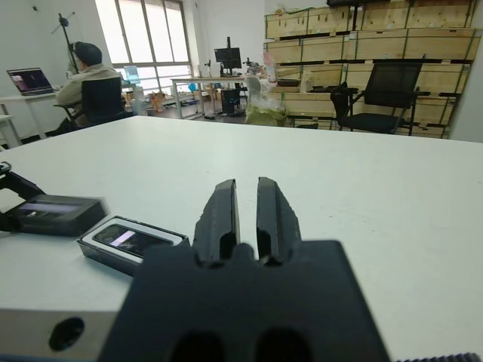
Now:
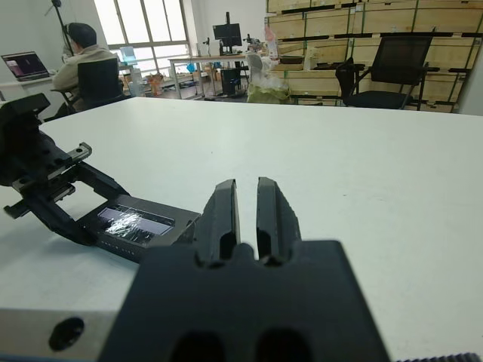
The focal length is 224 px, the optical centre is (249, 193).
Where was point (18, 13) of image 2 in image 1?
[25, 29]
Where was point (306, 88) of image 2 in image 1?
[302, 109]
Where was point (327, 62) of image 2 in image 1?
[323, 85]
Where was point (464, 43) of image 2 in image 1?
[453, 69]
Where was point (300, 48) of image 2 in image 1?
[297, 72]
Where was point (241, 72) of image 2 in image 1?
[241, 93]
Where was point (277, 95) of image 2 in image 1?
[274, 115]
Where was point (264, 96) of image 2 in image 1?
[262, 116]
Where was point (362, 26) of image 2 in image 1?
[355, 52]
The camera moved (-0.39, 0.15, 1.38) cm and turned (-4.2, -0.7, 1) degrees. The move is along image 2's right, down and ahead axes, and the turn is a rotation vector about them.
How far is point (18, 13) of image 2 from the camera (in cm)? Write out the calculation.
Same point in image 1: (25, 29)
Lens distortion: too large to triangulate
Depth by eye ≈ 218.5 cm
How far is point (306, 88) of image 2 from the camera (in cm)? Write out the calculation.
Same point in image 1: (302, 109)
Lens distortion: small
Without the rotation = (302, 109) rotated by (4.2, 0.7, -1) degrees = (305, 88)
Parallax in x = 305 - 306 = -1 px, too small to triangulate
Depth by eye ≈ 236.6 cm
